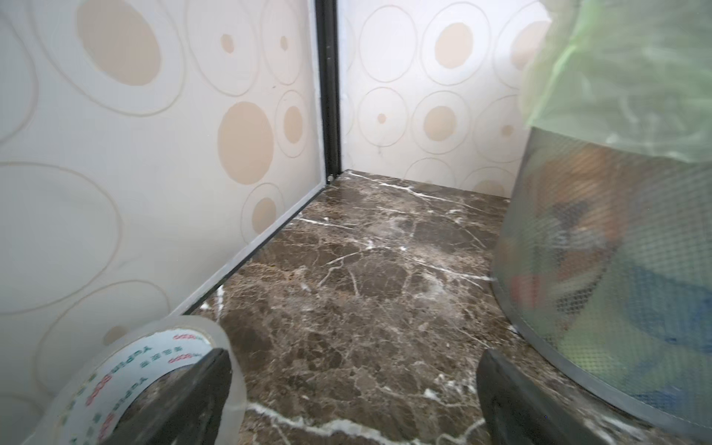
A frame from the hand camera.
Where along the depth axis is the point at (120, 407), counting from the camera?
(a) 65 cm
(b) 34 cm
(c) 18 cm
(c)
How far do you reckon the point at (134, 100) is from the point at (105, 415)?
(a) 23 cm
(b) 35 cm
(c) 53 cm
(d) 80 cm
(a)
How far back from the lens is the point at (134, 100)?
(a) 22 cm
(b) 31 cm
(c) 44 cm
(a)
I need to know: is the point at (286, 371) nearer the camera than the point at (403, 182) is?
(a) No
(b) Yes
(b)
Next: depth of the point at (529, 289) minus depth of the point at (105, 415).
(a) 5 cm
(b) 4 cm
(a)
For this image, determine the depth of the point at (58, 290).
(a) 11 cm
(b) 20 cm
(b)
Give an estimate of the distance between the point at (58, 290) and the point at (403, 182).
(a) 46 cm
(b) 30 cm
(a)
